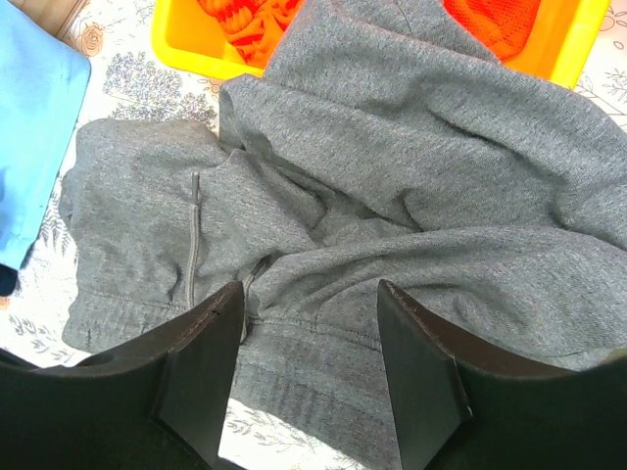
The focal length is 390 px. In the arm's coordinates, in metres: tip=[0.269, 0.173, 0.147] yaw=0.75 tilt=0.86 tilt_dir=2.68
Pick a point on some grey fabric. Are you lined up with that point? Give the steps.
Grey fabric: pixel (386, 154)
Where the gripper would land if it went straight down: (350, 268)
Gap right in the picture: about 0.018 m
Gap up in the picture: about 0.057 m
Picture right, in the arm's axes = (cos(yaw), sin(yaw)) = (cos(0.75), sin(0.75)) = (0.732, 0.682)
Picture up, in the arm's axes = (-sin(yaw), cos(yaw)) = (-0.682, 0.732)
Move = gap right * picture right + gap up * picture up = 0.018 * (0.732, 0.682) + 0.057 * (-0.682, 0.732) = (-0.026, 0.054) m
Goal = tip + move = (0.269, 0.173) + (-0.026, 0.054) = (0.243, 0.227) m
Distance to move = sqrt((-0.026)^2 + 0.054^2) = 0.060 m
Lined up (within 0.02 m)? 0.060 >= 0.02, so no
